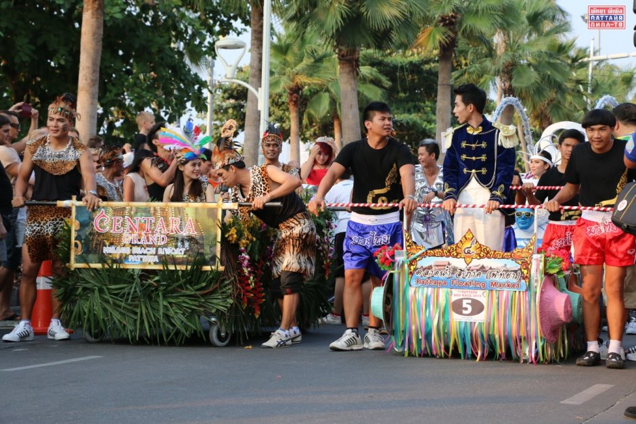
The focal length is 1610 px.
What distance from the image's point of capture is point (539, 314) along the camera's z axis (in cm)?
1192

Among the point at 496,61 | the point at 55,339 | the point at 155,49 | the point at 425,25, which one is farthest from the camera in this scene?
the point at 496,61

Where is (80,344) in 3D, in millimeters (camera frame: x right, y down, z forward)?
(-2099, 1174, 14281)

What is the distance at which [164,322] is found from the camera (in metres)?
13.6

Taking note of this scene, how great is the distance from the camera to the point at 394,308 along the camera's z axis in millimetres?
12933

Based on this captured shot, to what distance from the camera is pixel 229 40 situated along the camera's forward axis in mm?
34869

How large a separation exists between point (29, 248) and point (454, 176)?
402cm

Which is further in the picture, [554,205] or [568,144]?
[568,144]

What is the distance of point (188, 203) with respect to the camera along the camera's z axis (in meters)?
13.9

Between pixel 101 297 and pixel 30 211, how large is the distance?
4.93 feet

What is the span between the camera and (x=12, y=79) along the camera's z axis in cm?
3128

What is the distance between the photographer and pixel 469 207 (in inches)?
510

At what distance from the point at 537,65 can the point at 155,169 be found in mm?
45175

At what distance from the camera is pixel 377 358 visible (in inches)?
500

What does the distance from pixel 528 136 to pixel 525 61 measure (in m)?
38.4

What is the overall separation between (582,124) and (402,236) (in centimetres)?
195

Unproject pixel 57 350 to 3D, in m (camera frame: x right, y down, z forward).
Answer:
(-2.20, 1.17, 13.64)

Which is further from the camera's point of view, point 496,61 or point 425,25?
point 496,61

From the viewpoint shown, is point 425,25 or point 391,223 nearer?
point 391,223

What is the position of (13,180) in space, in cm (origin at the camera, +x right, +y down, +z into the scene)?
(-334, -34, 1770)

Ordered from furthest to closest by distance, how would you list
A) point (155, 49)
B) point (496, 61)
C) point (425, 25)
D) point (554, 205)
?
1. point (496, 61)
2. point (425, 25)
3. point (155, 49)
4. point (554, 205)

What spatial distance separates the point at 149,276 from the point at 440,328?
281cm

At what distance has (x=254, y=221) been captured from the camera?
14154mm
